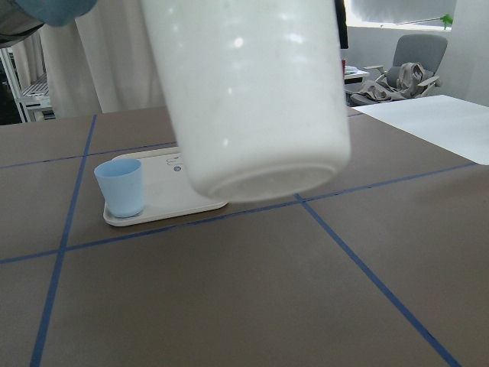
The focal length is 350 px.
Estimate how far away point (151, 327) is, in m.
0.40
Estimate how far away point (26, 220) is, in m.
0.62
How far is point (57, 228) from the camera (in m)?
0.59
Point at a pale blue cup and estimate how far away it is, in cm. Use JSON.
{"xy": [119, 176], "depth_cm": 56.1}
